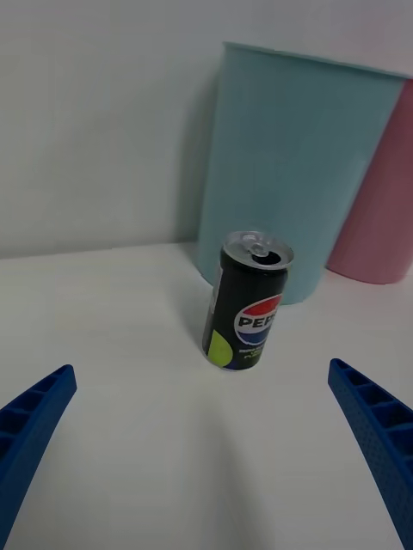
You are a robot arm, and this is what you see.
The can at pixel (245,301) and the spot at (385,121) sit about 19.1 cm from each other.
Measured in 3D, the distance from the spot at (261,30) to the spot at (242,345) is 31.4 cm.
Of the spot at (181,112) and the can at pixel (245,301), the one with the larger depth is the spot at (181,112).
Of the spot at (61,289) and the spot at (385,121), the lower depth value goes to the spot at (385,121).
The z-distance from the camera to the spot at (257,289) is 22.4 cm.
